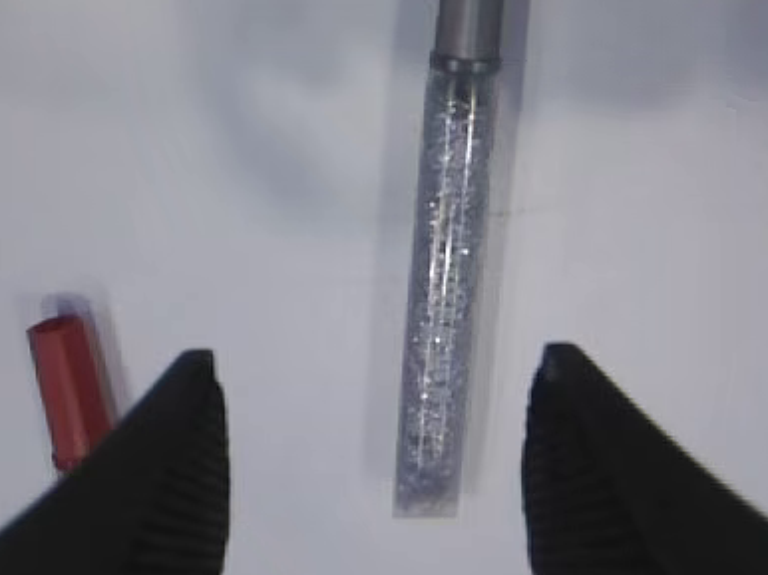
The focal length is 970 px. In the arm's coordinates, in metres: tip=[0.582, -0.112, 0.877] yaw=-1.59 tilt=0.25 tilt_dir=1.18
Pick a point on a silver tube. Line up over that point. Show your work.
Silver tube: at (458, 132)
Where the gripper would land: (453, 174)
Offset right in the picture: about 0.001 m
Offset up in the picture: about 0.009 m
Picture right, in the arm's axes = (cos(yaw), sin(yaw)) = (cos(-1.59), sin(-1.59)) = (-0.019, -1.000)
Picture up, in the arm's axes = (-sin(yaw), cos(yaw)) = (1.000, -0.019)
Move = offset right * picture right + offset up * picture up = 0.001 * (-0.019, -1.000) + 0.009 * (1.000, -0.019) = (0.009, -0.001) m
Target = tip + move = (0.582, -0.112) + (0.009, -0.001) = (0.591, -0.113) m
Length of the move = sqrt(0.009^2 + (-0.001)^2) = 0.009 m
Already lined up (within 0.02 m)? 0.009 < 0.02, so yes
